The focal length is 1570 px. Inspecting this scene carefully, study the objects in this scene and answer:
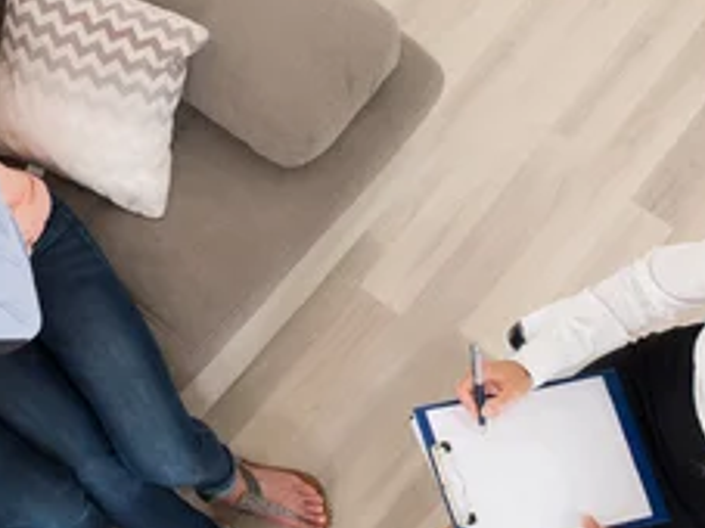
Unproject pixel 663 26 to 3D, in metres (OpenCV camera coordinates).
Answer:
(0.57, -0.44, 3.07)

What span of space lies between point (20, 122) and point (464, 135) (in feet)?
3.20

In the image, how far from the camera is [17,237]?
6.20ft

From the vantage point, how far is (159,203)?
2.28m

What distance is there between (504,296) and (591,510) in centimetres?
82

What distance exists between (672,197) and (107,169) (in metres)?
1.15

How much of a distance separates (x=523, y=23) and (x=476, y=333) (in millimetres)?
631

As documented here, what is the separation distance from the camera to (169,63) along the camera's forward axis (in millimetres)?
2217

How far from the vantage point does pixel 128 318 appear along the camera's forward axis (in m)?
2.16

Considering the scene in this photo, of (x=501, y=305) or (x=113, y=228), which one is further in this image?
(x=501, y=305)

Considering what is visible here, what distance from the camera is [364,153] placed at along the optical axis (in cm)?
239

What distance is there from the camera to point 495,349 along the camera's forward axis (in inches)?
109

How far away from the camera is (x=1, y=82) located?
2.25 m

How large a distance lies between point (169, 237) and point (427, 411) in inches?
19.1

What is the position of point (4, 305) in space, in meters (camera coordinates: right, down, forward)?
(-0.42, 0.05, 1.86)

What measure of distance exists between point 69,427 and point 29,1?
61cm

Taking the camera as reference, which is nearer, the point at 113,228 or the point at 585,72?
the point at 113,228

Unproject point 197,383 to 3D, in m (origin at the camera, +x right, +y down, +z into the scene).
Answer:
(-0.24, 0.19, 2.44)

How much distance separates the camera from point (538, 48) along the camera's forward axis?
302 cm

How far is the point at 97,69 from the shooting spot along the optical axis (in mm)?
2191
